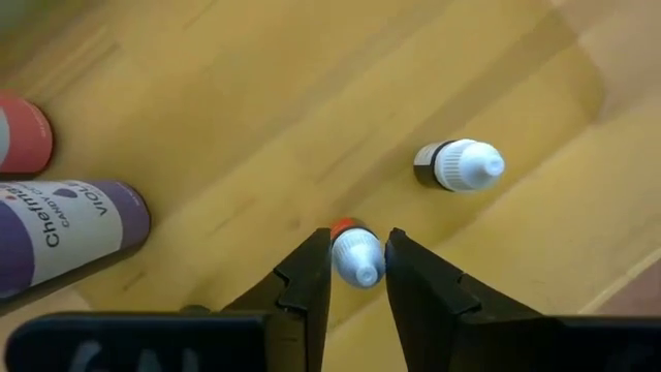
- To push the taller purple bottle @ [62, 223] toward the tiny food coloring bottle @ [355, 254], which side of the taller purple bottle @ [62, 223] does my hand go on, right or left, from the camera's view?
- Left
- If this image were spun half a turn, would the gripper appear right of the taller purple bottle @ [62, 223]?
- No
